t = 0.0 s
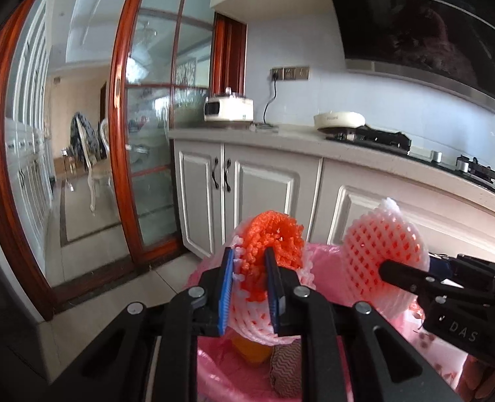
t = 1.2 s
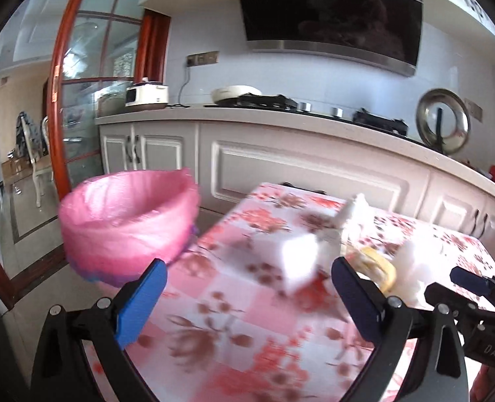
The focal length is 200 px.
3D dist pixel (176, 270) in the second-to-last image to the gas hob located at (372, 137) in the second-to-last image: 123.0 centimeters
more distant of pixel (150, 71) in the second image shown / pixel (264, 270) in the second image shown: Pixel (150, 71) in the second image shown
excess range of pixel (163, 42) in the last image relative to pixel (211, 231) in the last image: 75.4 centimeters
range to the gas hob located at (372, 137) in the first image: 57.5 centimeters
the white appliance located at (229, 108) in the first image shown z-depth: 96.3 centimeters
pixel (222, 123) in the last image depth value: 59.9 centimeters
